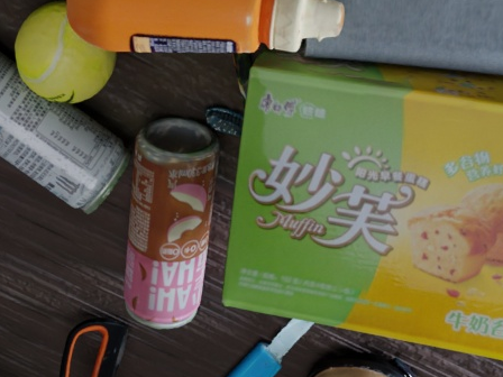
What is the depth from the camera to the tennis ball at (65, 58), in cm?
66.0
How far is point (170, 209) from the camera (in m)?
0.70
